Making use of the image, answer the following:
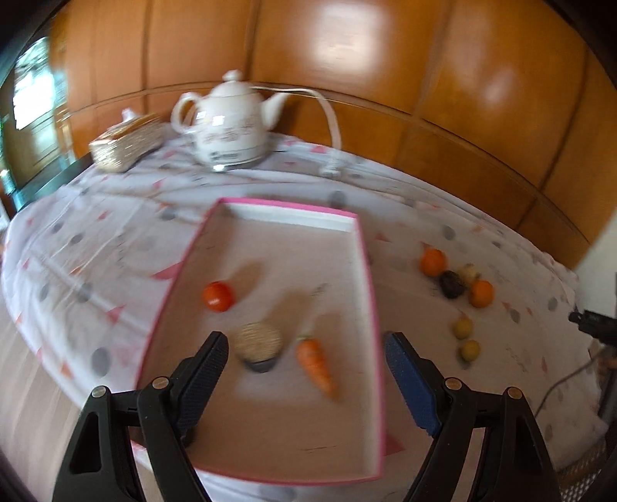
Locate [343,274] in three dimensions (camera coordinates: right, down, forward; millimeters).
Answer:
(42, 6, 272)

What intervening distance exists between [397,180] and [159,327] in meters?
0.50

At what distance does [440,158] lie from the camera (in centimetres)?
42.7

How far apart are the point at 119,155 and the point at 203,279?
1.395ft

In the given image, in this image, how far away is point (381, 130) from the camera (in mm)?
431

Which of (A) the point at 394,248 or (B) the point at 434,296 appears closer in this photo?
(B) the point at 434,296

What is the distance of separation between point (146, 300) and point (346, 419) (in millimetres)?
228

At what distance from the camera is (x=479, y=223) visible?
43.4 cm

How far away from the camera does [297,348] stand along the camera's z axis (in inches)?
8.08

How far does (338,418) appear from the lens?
0.545 ft

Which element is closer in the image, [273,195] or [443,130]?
[273,195]

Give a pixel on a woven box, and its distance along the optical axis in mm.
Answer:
(127, 145), 370 mm

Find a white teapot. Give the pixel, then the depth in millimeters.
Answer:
(228,128), 351 millimeters

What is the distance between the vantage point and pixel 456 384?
0.07 m

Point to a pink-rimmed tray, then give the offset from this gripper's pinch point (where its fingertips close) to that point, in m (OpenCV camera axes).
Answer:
[368, 278], offset (0.062, -0.025, 0.104)

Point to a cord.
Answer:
(331,128)

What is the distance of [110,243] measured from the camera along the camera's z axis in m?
0.26

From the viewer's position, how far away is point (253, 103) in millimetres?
352

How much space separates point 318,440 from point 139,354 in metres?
0.18

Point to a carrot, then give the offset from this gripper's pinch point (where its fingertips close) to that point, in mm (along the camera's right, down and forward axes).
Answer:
(315, 363), offset (7, 42, 51)

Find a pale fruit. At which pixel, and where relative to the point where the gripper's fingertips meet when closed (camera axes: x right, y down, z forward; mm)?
(469,272), offset (245, -29, 166)

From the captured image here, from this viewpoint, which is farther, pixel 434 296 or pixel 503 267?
pixel 503 267

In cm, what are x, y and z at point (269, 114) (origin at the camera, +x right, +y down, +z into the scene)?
(-7.2, -29.5, 38.2)
